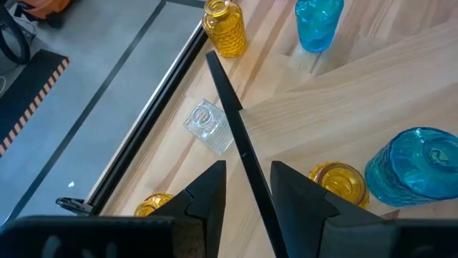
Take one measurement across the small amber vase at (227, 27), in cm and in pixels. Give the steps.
Actual span ≈ 6.6 cm
Endpoints: (205, 31), (243, 25)
Span in pixels = √((243 - 205)² + (31 - 25)²) = 38 px
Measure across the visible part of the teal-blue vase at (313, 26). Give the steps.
Actual span ≈ 6.0 cm
Endpoints: (297, 26), (336, 26)
Span in pixels = 336 - 297 = 39 px
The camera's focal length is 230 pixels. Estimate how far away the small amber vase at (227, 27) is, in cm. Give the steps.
Distance from the camera = focal length · actual span / span in pixels = 230 · 6.6 / 38 = 39.9 cm
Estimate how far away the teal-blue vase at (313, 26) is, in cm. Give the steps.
Distance from the camera = focal length · actual span / span in pixels = 230 · 6.0 / 39 = 35.4 cm
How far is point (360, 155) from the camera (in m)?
0.288
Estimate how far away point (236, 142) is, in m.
0.191
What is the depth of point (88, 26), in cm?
213.0
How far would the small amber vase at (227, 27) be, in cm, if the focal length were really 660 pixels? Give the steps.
Distance from the camera = focal length · actual span / span in pixels = 660 · 6.6 / 38 = 114.6 cm
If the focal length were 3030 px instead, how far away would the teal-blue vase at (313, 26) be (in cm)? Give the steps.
Distance from the camera = focal length · actual span / span in pixels = 3030 · 6.0 / 39 = 466.2 cm
